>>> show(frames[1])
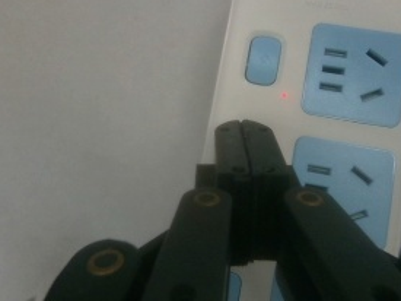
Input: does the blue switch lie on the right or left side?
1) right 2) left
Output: 1)
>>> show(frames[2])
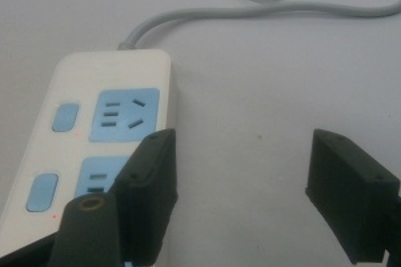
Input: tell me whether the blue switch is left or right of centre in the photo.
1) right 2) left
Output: 2)
